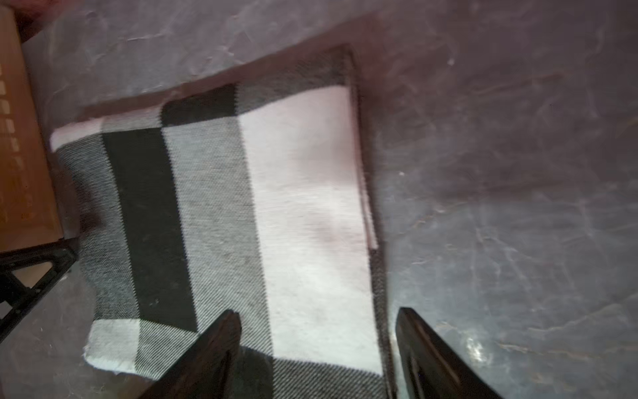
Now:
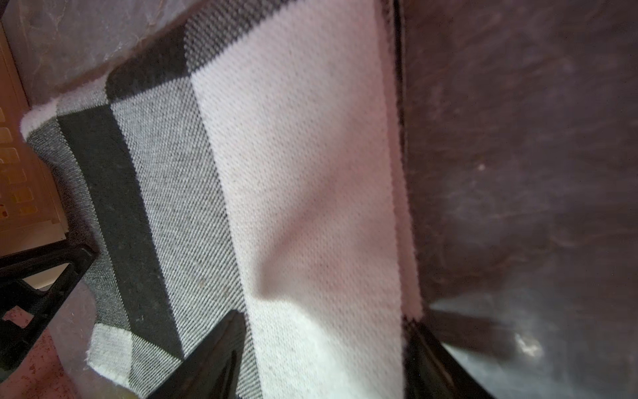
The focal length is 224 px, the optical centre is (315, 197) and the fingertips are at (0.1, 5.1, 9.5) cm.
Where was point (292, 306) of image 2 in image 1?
[296, 262]
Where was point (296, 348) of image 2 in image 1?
[299, 293]
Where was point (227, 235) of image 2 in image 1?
[252, 218]
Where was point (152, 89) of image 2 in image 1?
[206, 121]
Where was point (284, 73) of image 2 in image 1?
[302, 121]
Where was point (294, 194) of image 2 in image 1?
[303, 187]
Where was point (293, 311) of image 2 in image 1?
[298, 267]
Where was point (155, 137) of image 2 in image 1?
[199, 152]
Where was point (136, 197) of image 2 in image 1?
[170, 196]
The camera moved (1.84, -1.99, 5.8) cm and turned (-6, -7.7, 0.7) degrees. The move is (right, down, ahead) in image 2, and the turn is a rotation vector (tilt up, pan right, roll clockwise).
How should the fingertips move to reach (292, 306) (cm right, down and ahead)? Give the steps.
In image 1: (296, 262)
Lens distortion: small
With the camera's turn undone = (296, 262) rotated by (6, 7.7, -0.7) degrees = (327, 237)
Parallax in y = 237 - 306 = -69 px
Pixels from centre = 237 - 197 = 40 px
Depth = (focal length * move down - pixels from centre * move ahead) / parallax = (224 * (-1.99) - 40 * 5.8) / (-69) = (-445.76 - 232) / (-69) = -677.76 / (-69) = 9.8 cm
Right of the camera: about -1.0 cm
Down from the camera: about 4.5 cm
Offset = (right, down, depth) - fingertips = (-1.0, 4.5, 9.8) - (0.1, 5.1, 9.5) = (-1.1, -0.6, 0.3) cm
If I closed now, would that point be between the fingertips? maybe
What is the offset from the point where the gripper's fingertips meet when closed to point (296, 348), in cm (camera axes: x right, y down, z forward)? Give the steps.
In image 1: (299, 293)
Lens distortion: small
With the camera's turn undone = (299, 293) rotated by (6, 7.7, -0.7) degrees = (330, 266)
Parallax in y = 266 - 348 = -82 px
Pixels from centre = 266 - 197 = 69 px
Depth = (focal length * move down - pixels from centre * move ahead) / parallax = (224 * (-1.99) - 69 * 5.8) / (-82) = (-445.76 - 400.2) / (-82) = -845.96 / (-82) = 10.3 cm
Right of the camera: about -0.9 cm
Down from the camera: about 6.5 cm
Offset = (right, down, depth) - fingertips = (-0.9, 6.5, 10.3) - (0.1, 5.1, 9.5) = (-1.0, 1.4, 0.8) cm
If I closed now, would that point be between the fingertips? maybe
